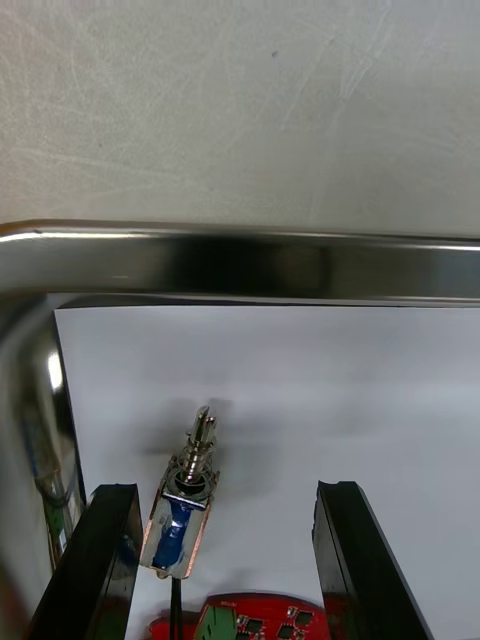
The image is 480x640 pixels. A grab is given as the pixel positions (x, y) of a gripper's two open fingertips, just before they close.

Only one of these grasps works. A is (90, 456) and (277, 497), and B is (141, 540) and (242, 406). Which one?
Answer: A

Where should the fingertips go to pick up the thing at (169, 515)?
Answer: [[120, 476], [244, 503]]

